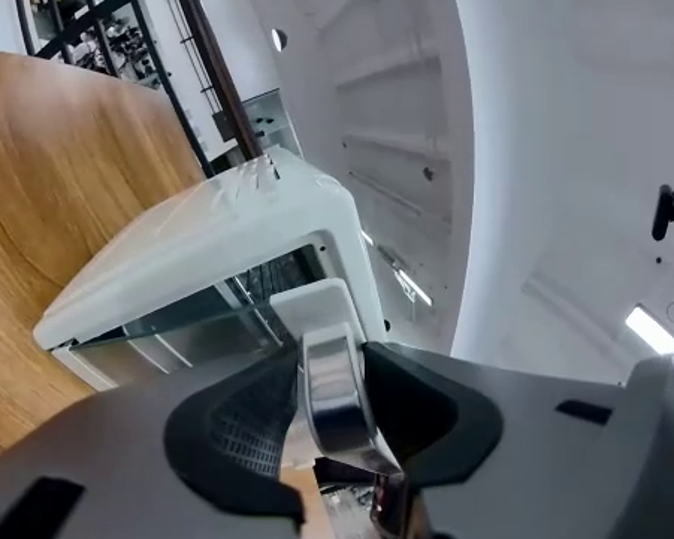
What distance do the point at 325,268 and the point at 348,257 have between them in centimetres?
1.9

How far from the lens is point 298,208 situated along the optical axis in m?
0.109

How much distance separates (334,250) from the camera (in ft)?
0.426

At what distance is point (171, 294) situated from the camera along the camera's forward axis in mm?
124

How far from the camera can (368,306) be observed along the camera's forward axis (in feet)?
0.525

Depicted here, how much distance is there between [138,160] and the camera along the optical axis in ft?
1.097

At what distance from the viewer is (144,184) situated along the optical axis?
346 mm

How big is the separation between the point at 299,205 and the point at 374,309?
0.303ft

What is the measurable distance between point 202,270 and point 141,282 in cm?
4.3

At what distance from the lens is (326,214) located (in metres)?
0.115

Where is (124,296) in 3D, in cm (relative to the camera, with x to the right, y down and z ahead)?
(-12.2, 2.0, 10.3)

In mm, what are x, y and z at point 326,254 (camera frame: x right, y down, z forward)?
(-6, -9, 133)

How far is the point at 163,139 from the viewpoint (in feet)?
1.568
